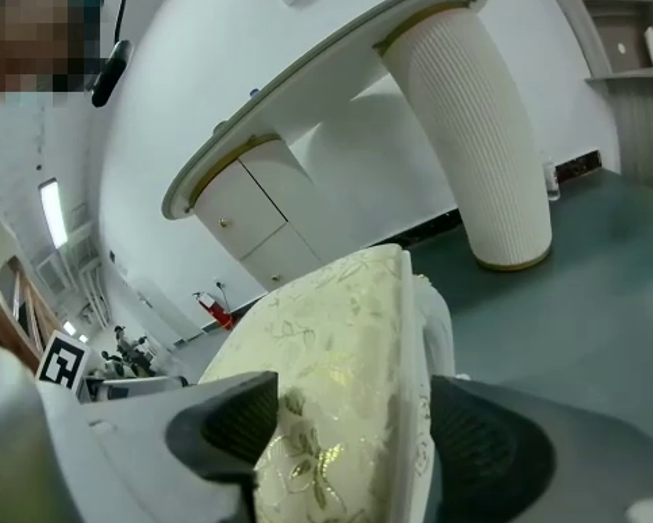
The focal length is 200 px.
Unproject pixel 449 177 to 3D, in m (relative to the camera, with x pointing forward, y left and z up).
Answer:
(0.529, -0.366, 0.261)

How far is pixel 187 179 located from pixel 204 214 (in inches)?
5.00

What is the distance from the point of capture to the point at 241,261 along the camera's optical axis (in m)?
0.65

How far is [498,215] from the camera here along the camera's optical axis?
445 mm

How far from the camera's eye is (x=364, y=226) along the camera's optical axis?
3.530ft

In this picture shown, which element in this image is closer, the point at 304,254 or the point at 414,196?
the point at 304,254

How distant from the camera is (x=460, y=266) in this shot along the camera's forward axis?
0.69 metres

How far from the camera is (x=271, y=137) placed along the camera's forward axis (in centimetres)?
58.9

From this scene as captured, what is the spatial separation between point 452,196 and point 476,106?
59.3 centimetres

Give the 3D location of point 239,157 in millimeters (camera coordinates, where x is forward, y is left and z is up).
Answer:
(524, 245, 290)

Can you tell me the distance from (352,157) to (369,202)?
0.23 meters

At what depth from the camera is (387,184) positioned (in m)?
0.92

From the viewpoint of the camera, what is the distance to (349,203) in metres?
1.03

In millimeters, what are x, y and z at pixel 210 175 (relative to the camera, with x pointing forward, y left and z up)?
(518, 328, 242)

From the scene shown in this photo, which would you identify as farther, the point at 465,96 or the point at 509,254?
the point at 509,254

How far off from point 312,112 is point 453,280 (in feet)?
2.65

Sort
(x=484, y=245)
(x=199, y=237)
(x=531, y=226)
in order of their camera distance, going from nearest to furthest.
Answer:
(x=531, y=226), (x=484, y=245), (x=199, y=237)

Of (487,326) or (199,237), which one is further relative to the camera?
(199,237)

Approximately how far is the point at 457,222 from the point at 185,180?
1113 millimetres

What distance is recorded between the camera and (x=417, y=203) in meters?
0.92

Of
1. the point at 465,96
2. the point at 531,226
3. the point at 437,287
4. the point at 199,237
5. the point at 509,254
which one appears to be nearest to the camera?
the point at 465,96

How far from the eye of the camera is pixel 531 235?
415 mm

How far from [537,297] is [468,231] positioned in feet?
1.03
